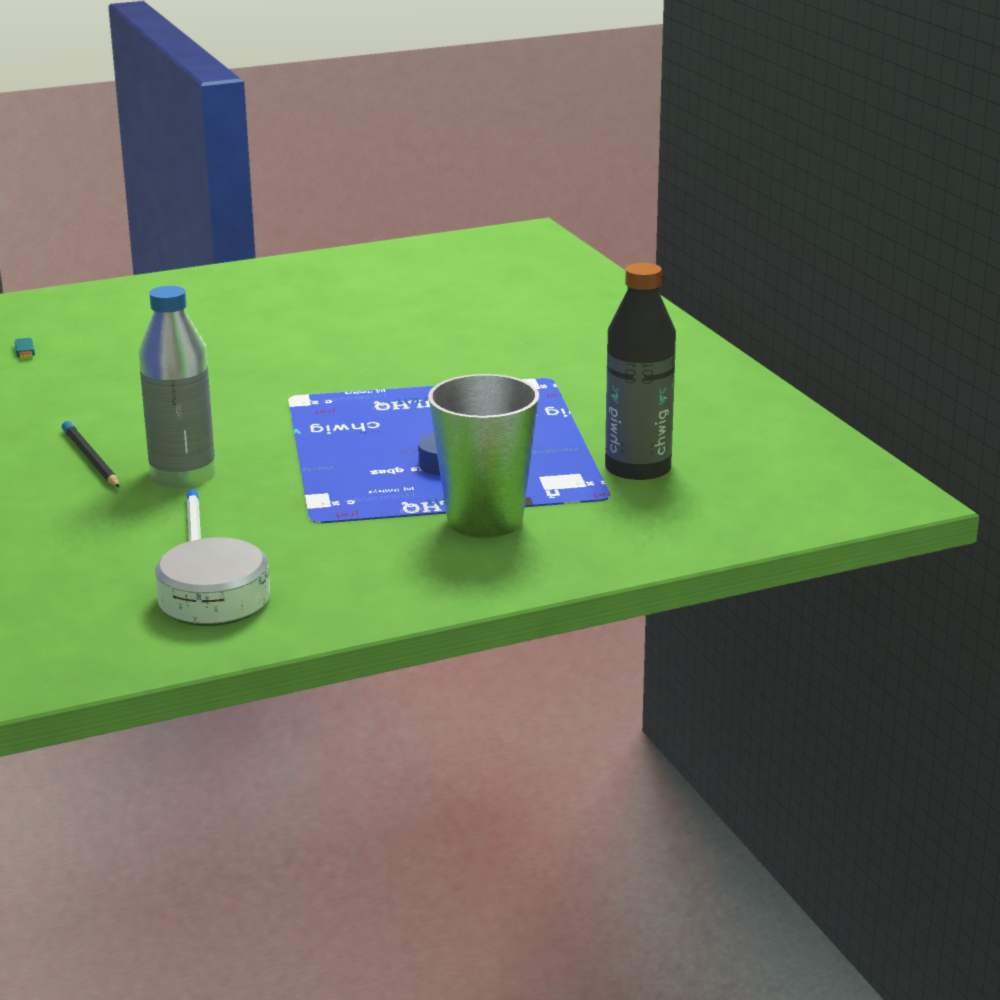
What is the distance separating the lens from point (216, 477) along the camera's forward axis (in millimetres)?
1703

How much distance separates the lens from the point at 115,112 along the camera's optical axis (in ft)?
18.86

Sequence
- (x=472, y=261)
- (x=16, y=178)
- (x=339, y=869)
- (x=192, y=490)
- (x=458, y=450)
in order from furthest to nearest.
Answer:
(x=16, y=178) > (x=339, y=869) > (x=472, y=261) > (x=192, y=490) > (x=458, y=450)

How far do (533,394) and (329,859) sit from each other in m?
1.08

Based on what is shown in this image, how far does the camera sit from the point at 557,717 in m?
2.78

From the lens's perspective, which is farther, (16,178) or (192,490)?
(16,178)

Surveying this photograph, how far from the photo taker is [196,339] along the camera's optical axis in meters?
1.65

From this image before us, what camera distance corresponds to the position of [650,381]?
1654mm

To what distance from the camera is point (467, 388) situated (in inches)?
63.38

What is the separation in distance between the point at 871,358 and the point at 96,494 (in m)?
0.82

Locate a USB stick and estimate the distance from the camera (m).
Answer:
(24,348), 1.958 m

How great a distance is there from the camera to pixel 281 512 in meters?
1.64

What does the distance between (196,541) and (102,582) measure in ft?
0.27

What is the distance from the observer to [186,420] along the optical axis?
166.0 cm

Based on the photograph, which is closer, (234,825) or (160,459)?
(160,459)

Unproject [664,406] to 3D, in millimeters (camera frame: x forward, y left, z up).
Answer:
(1671, -140, 79)

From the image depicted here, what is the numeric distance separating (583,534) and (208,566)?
312 millimetres

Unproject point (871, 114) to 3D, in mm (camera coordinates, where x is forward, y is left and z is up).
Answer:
(1943, -367, 381)
